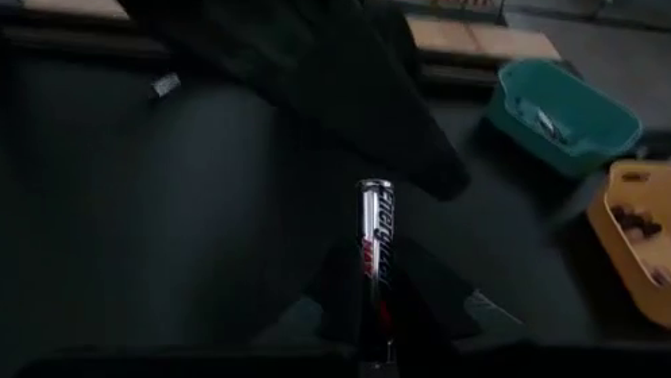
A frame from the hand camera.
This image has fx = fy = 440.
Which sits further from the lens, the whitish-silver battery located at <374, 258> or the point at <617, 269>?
Looks like the point at <617, 269>.

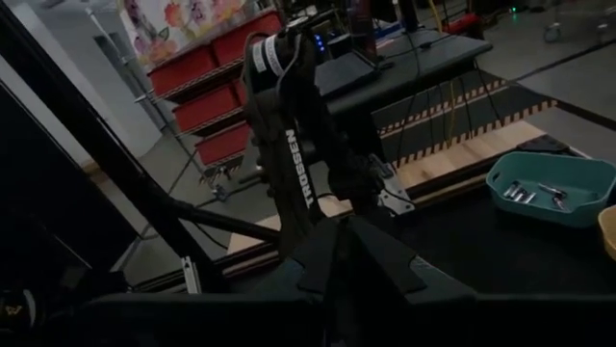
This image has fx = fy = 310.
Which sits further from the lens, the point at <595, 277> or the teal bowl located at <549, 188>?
Looks like the teal bowl located at <549, 188>.

